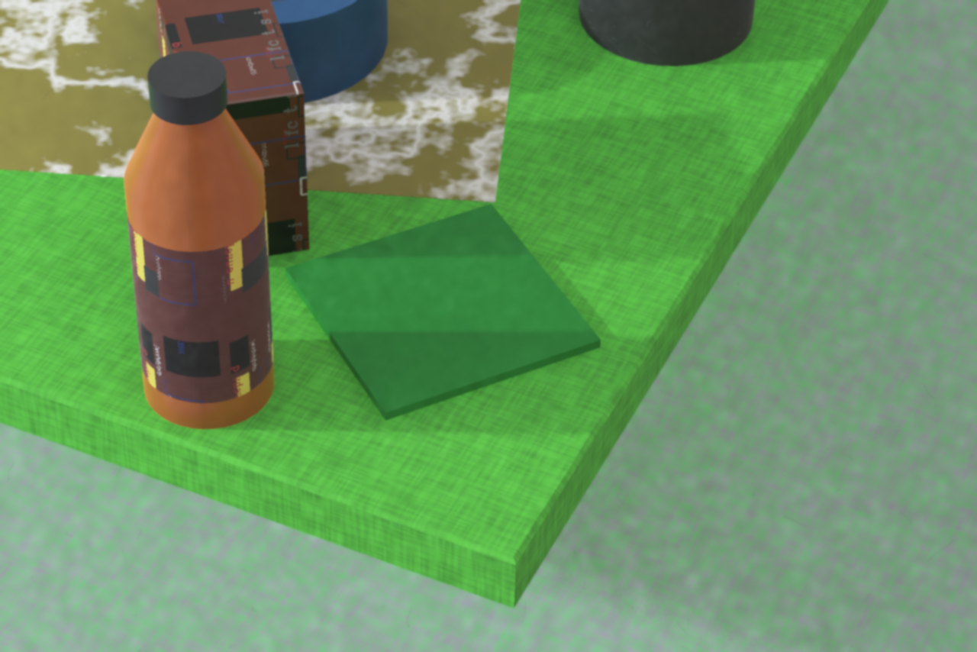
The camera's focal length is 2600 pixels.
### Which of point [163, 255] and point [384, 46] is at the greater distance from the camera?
Point [384, 46]

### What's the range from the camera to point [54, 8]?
130.4 centimeters

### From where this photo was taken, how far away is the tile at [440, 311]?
113.3 centimeters

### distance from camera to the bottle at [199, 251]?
101.8 centimeters

